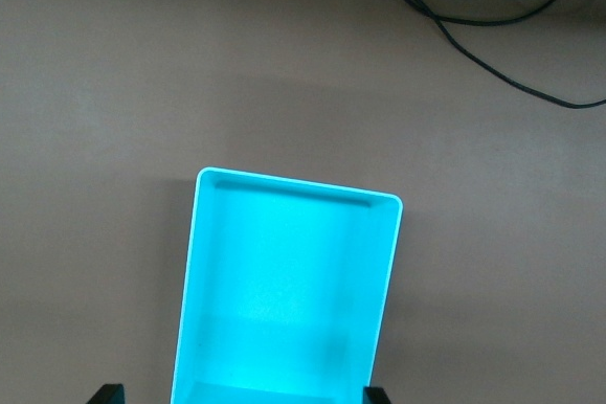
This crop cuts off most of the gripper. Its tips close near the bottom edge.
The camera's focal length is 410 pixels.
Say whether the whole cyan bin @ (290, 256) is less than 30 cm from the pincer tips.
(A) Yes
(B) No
(B)
